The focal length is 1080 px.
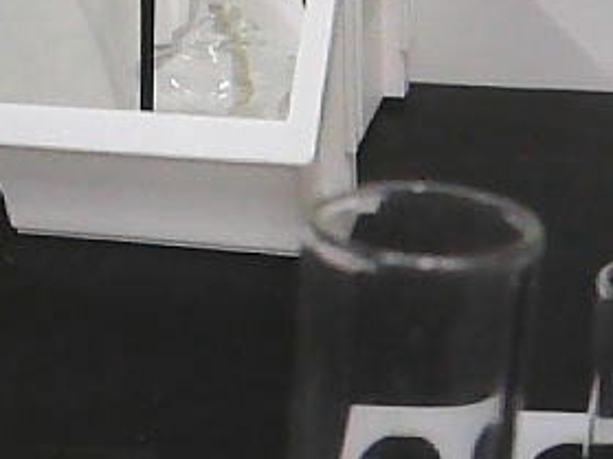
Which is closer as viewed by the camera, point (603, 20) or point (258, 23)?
point (258, 23)

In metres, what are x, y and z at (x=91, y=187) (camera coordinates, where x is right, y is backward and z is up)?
(-0.088, -0.455, 0.017)

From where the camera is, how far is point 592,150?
1.751 feet

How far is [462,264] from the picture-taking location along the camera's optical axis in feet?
0.29

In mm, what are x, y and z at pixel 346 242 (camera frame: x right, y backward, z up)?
(3, -94, -1)

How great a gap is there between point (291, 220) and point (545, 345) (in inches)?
4.57

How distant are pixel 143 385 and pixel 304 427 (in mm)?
283

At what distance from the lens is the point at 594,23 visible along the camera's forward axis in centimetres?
59.1

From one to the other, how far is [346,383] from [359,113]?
0.39 metres

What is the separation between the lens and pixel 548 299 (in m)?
0.41

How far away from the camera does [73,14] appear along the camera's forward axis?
1.717 feet

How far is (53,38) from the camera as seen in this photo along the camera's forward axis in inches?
19.88

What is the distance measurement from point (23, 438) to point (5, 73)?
17.7 cm

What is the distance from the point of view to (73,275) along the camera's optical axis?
44.4cm

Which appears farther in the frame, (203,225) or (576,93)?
(576,93)

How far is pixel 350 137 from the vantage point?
0.46 metres

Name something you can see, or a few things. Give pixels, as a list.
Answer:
- clear test tube (411, 312)

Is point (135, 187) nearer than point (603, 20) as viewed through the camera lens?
Yes
